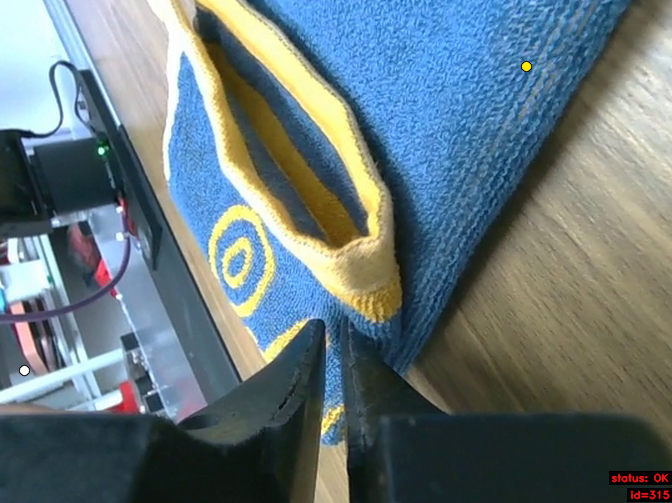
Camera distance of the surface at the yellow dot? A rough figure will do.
8 cm
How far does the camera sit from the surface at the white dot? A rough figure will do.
191 cm
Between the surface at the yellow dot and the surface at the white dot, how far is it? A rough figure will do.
226 cm
